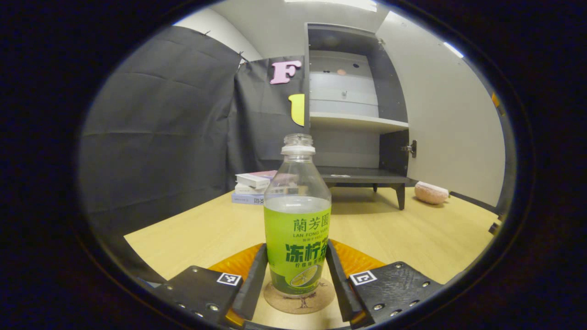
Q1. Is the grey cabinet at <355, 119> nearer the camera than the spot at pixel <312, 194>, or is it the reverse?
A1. It looks like the spot at pixel <312, 194> is nearer.

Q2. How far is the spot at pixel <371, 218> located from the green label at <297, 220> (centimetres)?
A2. That's roughly 41.3 centimetres.

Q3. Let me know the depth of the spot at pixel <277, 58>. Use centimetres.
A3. Looks like 106.8 centimetres.

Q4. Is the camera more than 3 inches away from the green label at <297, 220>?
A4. Yes

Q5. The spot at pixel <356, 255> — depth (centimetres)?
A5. Around 9.2 centimetres.

